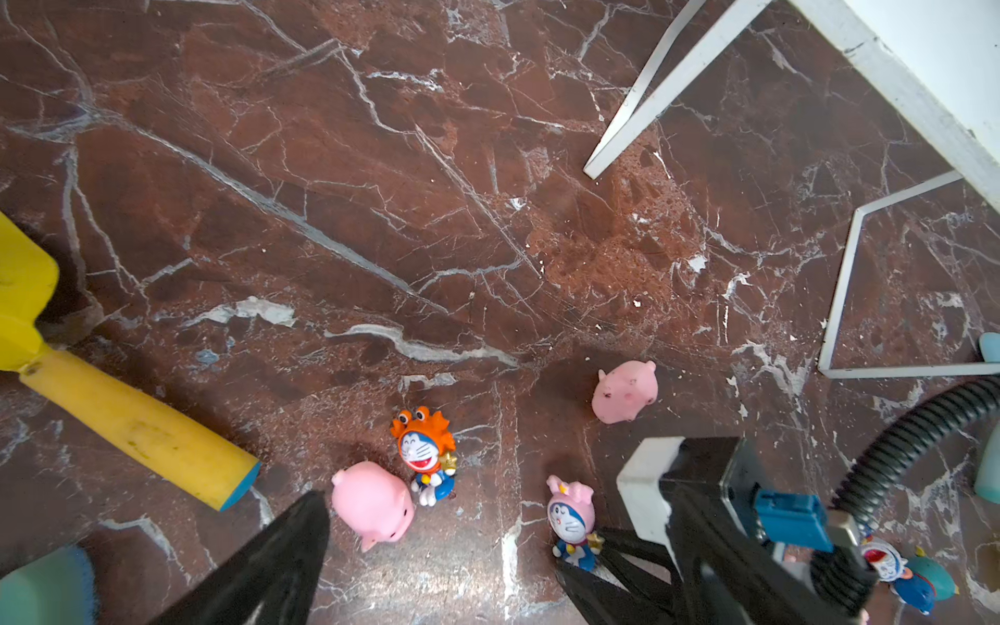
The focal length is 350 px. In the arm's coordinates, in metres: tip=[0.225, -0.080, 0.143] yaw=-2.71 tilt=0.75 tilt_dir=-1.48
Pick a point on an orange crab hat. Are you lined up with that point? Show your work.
Orange crab hat: at (418, 422)
Going straight down, the gripper lands at: (436, 455)
Gap right in the picture ~ -0.010 m
Gap up in the picture ~ 0.017 m
Picture right, in the arm's axes = (cos(yaw), sin(yaw)) = (cos(-2.71), sin(-2.71)) = (-0.908, -0.418)
Picture up, in the arm's axes = (-sin(yaw), cos(yaw)) = (0.418, -0.908)
Move = gap right * picture right + gap up * picture up = -0.010 * (-0.908, -0.418) + 0.017 * (0.418, -0.908) = (0.016, -0.011) m
New position = tip + move = (0.225, -0.080) + (0.016, -0.011) = (0.241, -0.091) m
Length of the move = sqrt(0.016**2 + (-0.011)**2) = 0.019 m
Lined up (within 0.02 m)? 0.019 < 0.02, so yes
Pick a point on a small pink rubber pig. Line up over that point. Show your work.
Small pink rubber pig: at (373, 504)
Going straight down, the gripper lands at: (436, 455)
Gap right in the picture ~ -0.033 m
Gap up in the picture ~ -0.021 m
Picture right, in the arm's axes = (cos(yaw), sin(yaw)) = (cos(-2.71), sin(-2.71)) = (-0.908, -0.418)
Picture up, in the arm's axes = (-sin(yaw), cos(yaw)) = (0.418, -0.908)
Move = gap right * picture right + gap up * picture up = -0.033 * (-0.908, -0.418) + (-0.021) * (0.418, -0.908) = (0.021, 0.033) m
New position = tip + move = (0.225, -0.080) + (0.021, 0.033) = (0.246, -0.047) m
Length of the move = sqrt(0.021**2 + 0.033**2) = 0.039 m
Lined up already (within 0.02 m)? 0.039 >= 0.02, so no
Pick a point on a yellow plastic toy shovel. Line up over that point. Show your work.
Yellow plastic toy shovel: at (172, 444)
Going straight down, the gripper lands at: (436, 455)
Gap right in the picture ~ -0.125 m
Gap up in the picture ~ 0.010 m
Picture right, in the arm's axes = (cos(yaw), sin(yaw)) = (cos(-2.71), sin(-2.71)) = (-0.908, -0.418)
Picture up, in the arm's axes = (-sin(yaw), cos(yaw)) = (0.418, -0.908)
Move = gap right * picture right + gap up * picture up = -0.125 * (-0.908, -0.418) + 0.010 * (0.418, -0.908) = (0.118, 0.043) m
New position = tip + move = (0.225, -0.080) + (0.118, 0.043) = (0.343, -0.037) m
Length of the move = sqrt(0.118**2 + 0.043**2) = 0.126 m
Lined up already (within 0.02 m)? 0.126 >= 0.02, so no
